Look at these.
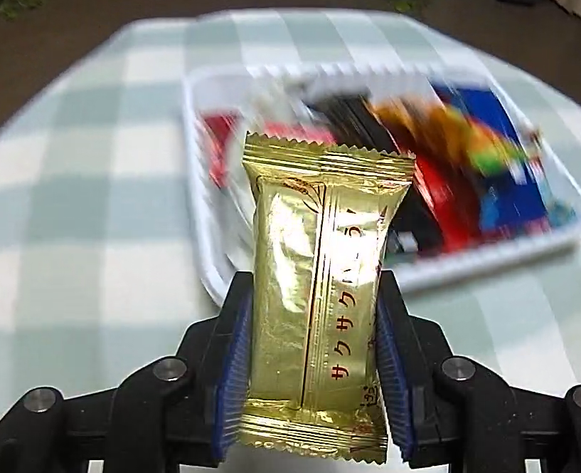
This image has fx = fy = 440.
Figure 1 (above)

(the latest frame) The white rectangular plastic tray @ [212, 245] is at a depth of 0.221 meters.
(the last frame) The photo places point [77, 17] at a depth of 1.231 meters.
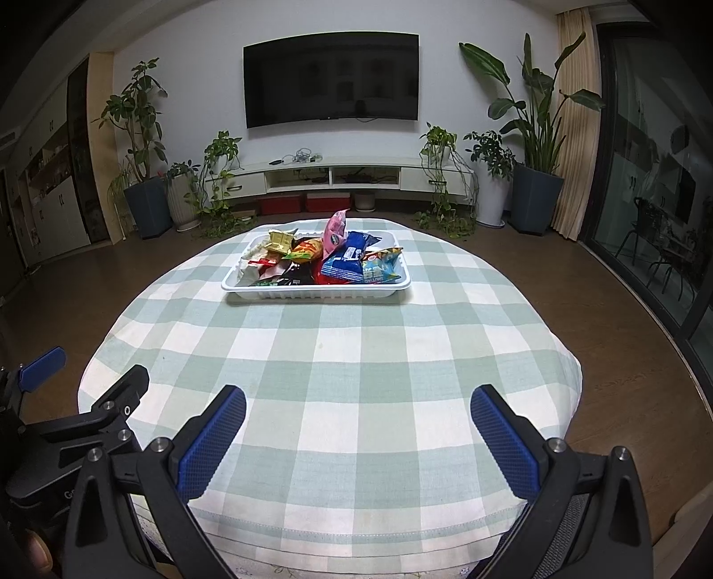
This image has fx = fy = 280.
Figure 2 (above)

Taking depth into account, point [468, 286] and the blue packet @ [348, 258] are 0.194 meters apart.
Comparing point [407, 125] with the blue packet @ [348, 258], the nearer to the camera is the blue packet @ [348, 258].
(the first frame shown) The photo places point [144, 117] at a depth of 0.309 meters.
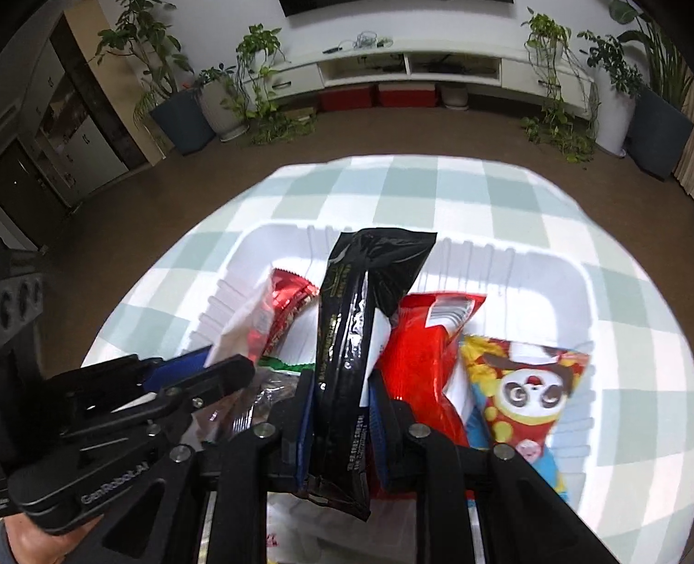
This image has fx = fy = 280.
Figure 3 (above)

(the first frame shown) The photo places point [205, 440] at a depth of 0.070 meters.
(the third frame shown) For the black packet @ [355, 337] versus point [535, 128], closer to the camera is the black packet @ [355, 337].
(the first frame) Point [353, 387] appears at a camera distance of 0.104 meters.
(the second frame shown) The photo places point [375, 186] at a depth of 1.823 meters.
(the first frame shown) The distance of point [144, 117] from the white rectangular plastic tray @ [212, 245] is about 0.146 meters.
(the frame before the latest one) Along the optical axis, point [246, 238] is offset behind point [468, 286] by 0.151 meters.
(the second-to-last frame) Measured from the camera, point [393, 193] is 1.962 meters away.
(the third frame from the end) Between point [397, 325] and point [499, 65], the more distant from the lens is point [499, 65].
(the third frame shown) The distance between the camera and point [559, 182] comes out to 0.867 meters.
